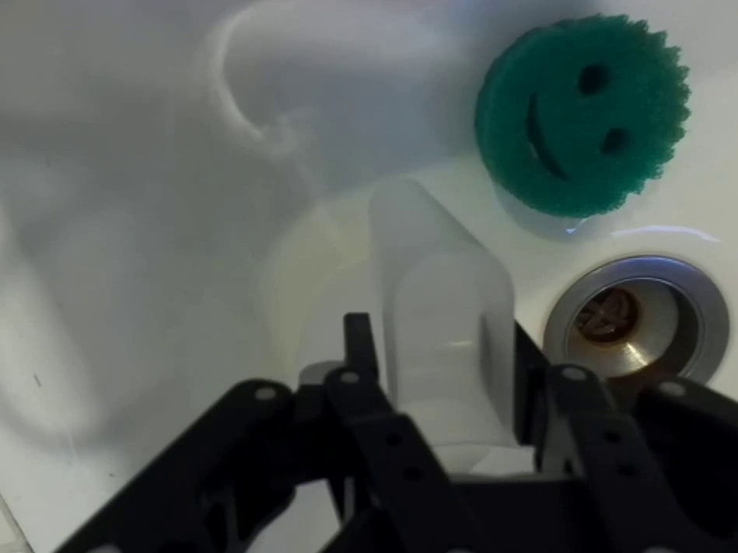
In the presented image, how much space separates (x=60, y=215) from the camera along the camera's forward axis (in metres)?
0.17

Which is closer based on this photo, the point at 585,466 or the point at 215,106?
the point at 585,466

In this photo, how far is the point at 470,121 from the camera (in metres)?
0.33

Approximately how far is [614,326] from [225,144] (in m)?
0.28

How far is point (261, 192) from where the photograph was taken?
0.33 m

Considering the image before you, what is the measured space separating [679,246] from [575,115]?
12.4 centimetres

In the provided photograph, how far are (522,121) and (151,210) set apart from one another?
185mm

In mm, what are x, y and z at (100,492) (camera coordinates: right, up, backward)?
(-82, -66, -167)

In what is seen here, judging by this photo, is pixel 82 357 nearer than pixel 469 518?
No

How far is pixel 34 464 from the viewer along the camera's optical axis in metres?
0.16

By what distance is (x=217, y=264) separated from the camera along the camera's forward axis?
12.22 inches

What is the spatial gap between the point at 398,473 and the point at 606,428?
4.0 cm

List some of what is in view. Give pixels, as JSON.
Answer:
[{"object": "pale handle", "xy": [443, 307]}]

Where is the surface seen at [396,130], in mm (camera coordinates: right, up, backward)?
(15, 83, -328)

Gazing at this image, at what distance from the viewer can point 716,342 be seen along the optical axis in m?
0.38

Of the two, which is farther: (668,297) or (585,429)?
(668,297)

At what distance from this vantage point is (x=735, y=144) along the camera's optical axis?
0.34 metres

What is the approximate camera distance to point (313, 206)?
339 millimetres
